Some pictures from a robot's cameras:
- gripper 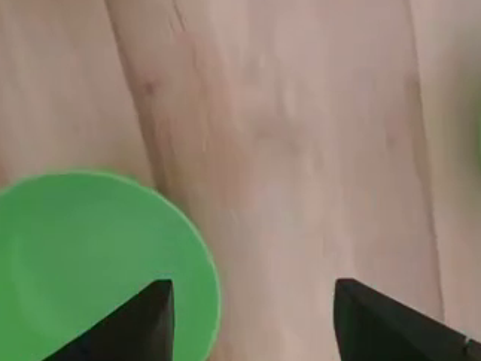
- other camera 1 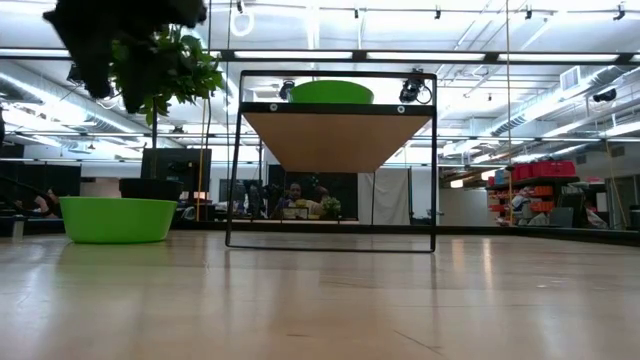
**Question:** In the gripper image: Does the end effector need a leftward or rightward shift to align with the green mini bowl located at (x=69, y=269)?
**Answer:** Left.

